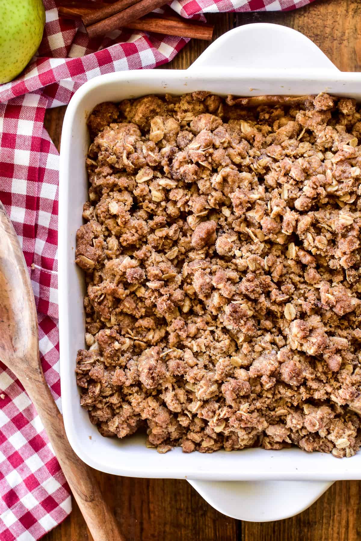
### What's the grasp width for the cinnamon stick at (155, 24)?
approximately 0.4 inches

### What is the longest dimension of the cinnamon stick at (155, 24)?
approximately 3.7 inches

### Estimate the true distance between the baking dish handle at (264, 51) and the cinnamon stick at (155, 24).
approximately 3.0 inches

